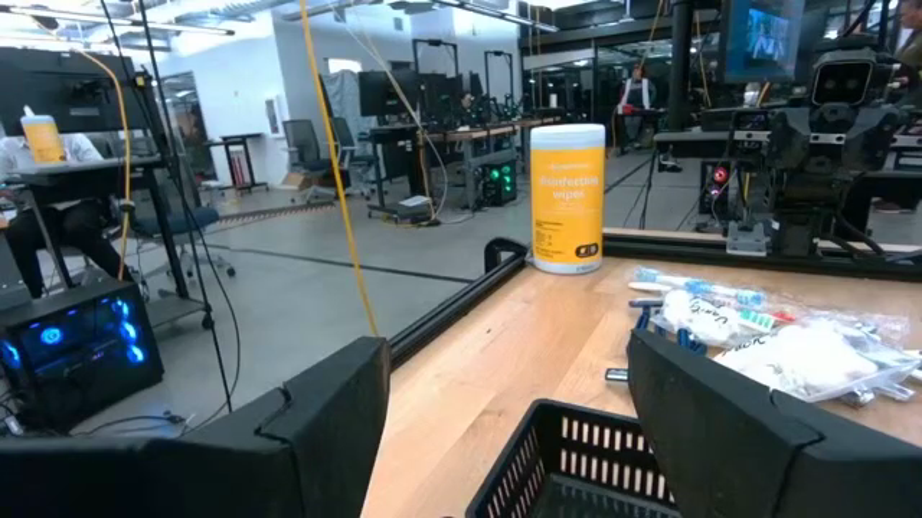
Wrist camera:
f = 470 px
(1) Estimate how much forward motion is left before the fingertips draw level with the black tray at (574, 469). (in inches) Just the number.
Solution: 5.9
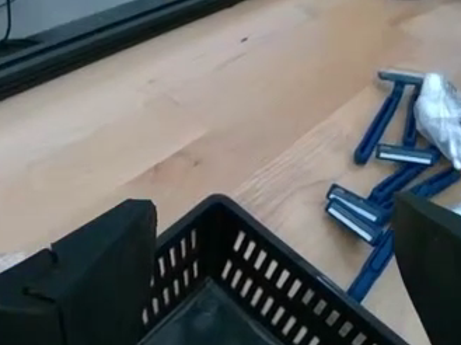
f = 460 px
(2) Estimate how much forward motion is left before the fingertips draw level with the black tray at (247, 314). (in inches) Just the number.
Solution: 3.5
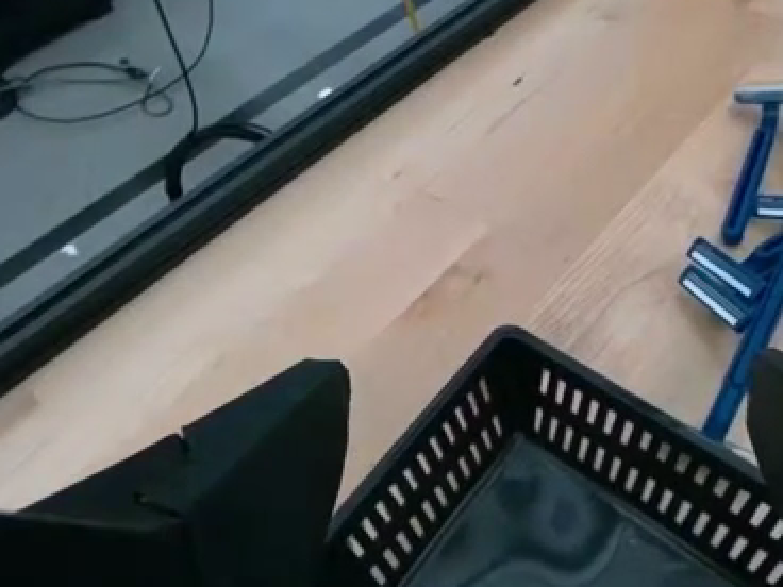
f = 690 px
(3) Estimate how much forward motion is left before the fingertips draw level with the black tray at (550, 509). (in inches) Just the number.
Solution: 4.5
